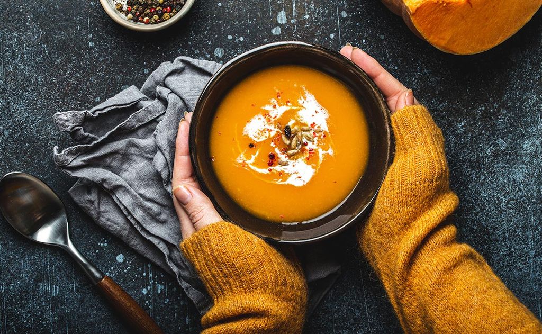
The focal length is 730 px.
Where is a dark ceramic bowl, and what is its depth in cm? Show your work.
Location: (324, 66)
Edges: (220, 69), (368, 210)
Size in pixels = sqrt((368 - 220)^2 + (210 - 69)^2) = 204 px
Physical size ≈ 17.2 cm
Distance from the camera = focal length * physical size / size in pixels = 730 * 17.2 / 204 = 61.5 cm
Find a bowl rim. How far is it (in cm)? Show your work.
Location: (338, 59)
Edges: (192, 118), (391, 156)
Size in pixels = sqrt((391 - 192)^2 + (156 - 118)^2) = 203 px
Physical size ≈ 16.8 cm
Distance from the camera = focal length * physical size / size in pixels = 730 * 16.8 / 203 = 60.4 cm
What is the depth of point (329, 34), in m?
0.685
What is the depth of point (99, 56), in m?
0.682
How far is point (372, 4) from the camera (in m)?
0.685
